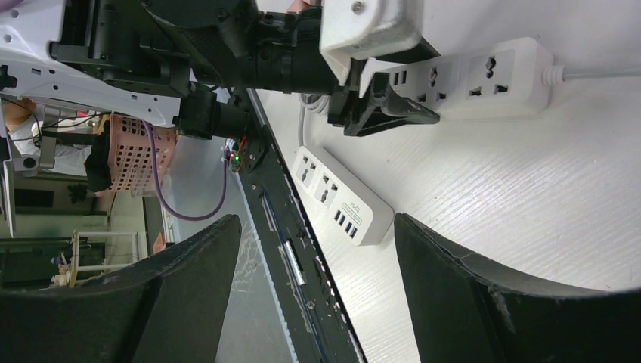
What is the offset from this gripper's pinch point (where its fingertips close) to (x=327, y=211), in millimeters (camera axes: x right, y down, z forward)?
(12, 17, 235)

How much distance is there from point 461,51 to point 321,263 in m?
0.29

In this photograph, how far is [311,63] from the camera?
0.761ft

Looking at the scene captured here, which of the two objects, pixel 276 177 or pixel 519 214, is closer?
pixel 519 214

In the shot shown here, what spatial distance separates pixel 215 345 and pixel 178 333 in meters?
0.04

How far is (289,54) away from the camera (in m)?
0.23

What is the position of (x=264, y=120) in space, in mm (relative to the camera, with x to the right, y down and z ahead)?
(-95, -110, 579)

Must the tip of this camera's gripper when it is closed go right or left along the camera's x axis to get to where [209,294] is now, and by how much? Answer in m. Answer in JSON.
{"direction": "left", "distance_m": 0.035}

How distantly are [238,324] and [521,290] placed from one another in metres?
0.59

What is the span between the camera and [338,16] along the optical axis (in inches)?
6.29

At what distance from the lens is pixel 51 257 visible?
162.73 inches

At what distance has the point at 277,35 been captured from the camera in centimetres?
22.8

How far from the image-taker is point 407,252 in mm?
126

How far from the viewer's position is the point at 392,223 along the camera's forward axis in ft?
1.15

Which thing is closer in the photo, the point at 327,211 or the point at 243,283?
the point at 327,211

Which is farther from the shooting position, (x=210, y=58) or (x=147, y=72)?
(x=147, y=72)

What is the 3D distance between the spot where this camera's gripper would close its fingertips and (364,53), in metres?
0.10

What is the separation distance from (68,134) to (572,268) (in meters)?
1.02

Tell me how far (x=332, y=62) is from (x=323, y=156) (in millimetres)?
233

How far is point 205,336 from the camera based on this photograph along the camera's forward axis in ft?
0.34

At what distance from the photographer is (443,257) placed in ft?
0.30

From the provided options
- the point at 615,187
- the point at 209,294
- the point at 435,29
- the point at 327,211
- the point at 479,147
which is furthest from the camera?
the point at 327,211

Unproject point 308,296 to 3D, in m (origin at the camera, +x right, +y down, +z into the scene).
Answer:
(-0.014, 0.155, 0.442)

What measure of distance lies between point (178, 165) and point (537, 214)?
886 millimetres

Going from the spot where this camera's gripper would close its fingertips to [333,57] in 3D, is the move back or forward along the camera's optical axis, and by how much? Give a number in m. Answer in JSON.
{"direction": "forward", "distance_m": 0.029}

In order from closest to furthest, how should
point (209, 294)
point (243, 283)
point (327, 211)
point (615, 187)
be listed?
point (209, 294) → point (615, 187) → point (327, 211) → point (243, 283)

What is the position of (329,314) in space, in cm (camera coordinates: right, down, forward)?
(1.3, 16.5, 41.0)
